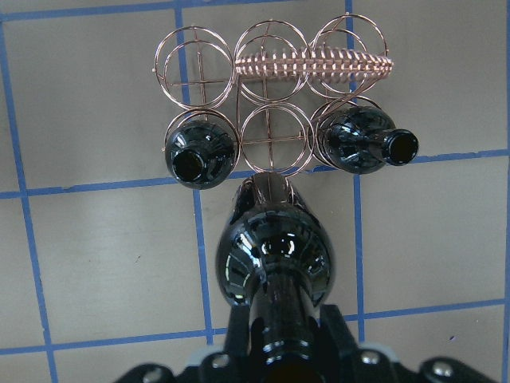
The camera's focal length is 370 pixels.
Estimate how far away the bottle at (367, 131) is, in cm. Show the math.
Actual span ≈ 6.8 cm
Edges: (367, 106), (367, 172)
Span in the image = 172 − 106 = 66 px
Depth = focal length × actual span ÷ span in the image = 370 × 6.8 ÷ 66 = 38.1 cm
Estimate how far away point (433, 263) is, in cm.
58.0
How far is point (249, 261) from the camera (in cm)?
19.8
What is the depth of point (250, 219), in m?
0.214
